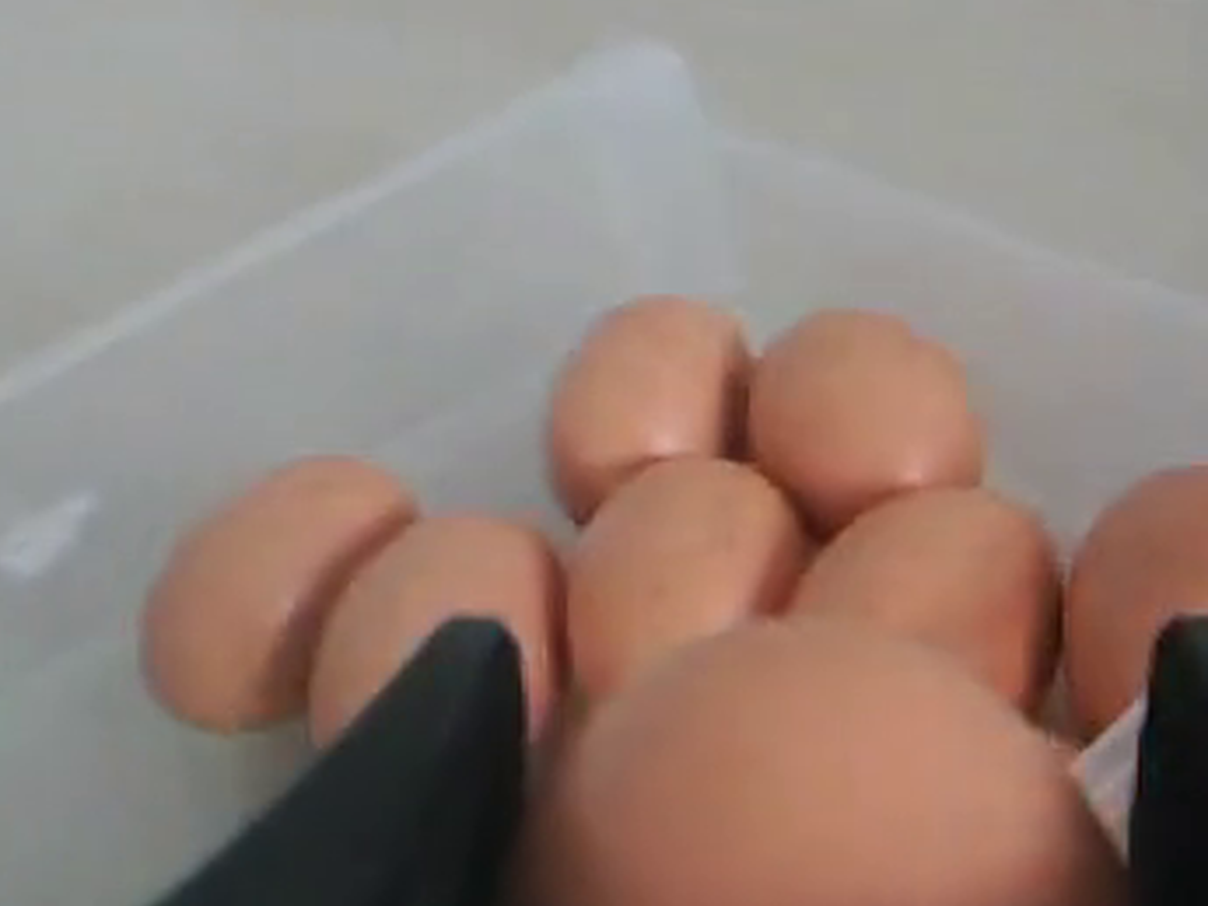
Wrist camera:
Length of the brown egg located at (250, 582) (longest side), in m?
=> Roughly 0.055 meters
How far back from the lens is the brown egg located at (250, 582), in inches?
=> Roughly 12.5 inches
